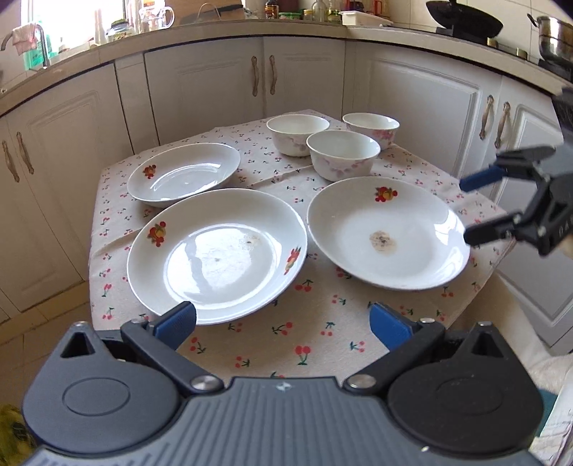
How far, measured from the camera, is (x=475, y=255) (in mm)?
260

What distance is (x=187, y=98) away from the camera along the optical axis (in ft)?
2.251

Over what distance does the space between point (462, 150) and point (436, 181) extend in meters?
0.457

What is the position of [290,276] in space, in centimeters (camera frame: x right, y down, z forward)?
(0.6, 2.8, 21.3)

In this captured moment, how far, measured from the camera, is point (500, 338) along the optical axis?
2.66 inches

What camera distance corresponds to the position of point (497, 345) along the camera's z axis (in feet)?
0.207

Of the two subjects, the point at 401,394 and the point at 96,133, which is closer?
the point at 401,394

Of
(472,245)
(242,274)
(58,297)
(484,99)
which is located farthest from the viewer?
(58,297)

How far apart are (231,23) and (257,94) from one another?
0.918ft

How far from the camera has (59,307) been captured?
2.511 ft

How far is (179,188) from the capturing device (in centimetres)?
38.3

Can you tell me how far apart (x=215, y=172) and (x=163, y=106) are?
0.447 m

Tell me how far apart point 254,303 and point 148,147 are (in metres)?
0.712

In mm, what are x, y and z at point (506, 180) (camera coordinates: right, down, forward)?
(642, -174, 558)

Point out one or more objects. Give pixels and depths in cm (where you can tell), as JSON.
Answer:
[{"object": "pink-flowered bowl", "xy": [372, 128]}, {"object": "cloth-covered desk", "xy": [322, 343], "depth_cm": 20.2}]

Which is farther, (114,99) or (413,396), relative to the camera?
(114,99)

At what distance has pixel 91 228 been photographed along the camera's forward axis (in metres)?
0.726

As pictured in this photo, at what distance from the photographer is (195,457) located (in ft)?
0.114
